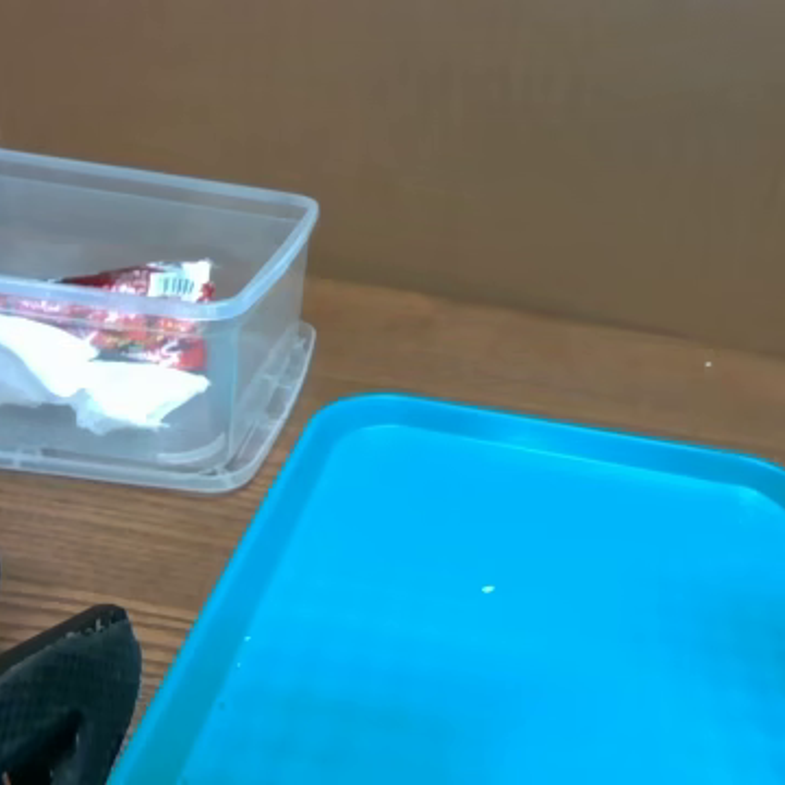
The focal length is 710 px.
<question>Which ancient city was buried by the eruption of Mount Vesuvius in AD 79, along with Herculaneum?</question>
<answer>Pompeii</answer>
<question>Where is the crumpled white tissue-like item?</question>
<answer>It is inside the clear plastic container.</answer>
<question>Please estimate how far the tray at pixel (x=522, y=589) lies ahead of the gripper tips along its pointing axis. I need it in inches. A rough figure will do. Spell it out.</question>
<answer>seven inches</answer>
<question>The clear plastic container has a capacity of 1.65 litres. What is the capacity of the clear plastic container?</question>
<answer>The clear plastic container has a capacity of 1.65 litres.</answer>
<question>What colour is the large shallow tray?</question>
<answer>The tray is bright blue.</answer>
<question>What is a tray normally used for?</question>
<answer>Carrying food or other items</answer>
<question>State whether the tray at pixel (x=522, y=589) appears left or right of the gripper.</question>
<answer>right</answer>
